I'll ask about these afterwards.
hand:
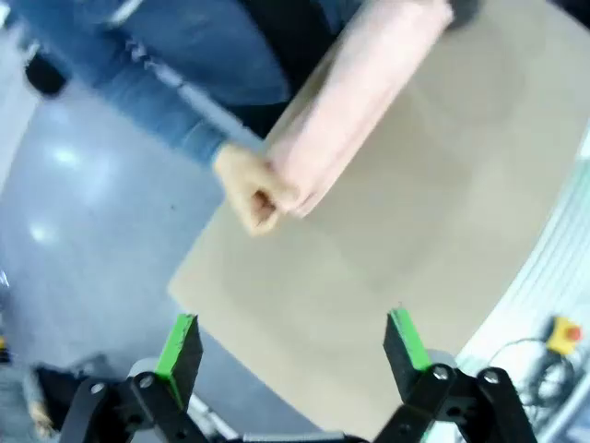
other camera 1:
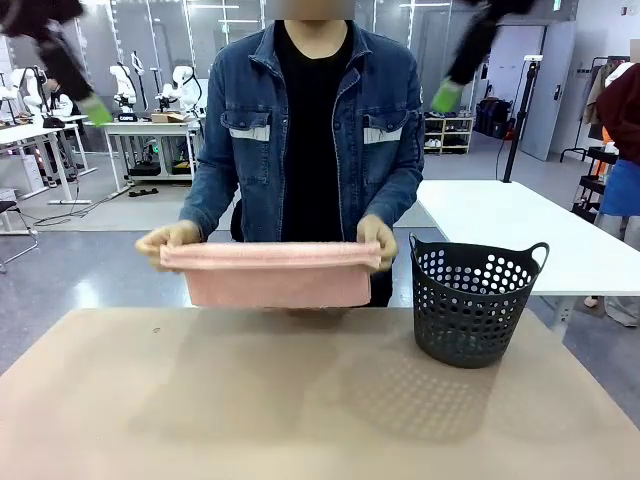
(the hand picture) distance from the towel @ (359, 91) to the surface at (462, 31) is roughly 0.440 m
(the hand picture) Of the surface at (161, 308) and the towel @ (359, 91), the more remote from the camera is the surface at (161, 308).
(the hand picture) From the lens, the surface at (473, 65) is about 0.605 m away.
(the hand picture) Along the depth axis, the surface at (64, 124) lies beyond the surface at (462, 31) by 1.573 m.
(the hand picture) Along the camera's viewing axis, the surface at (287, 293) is 0.686 m out.
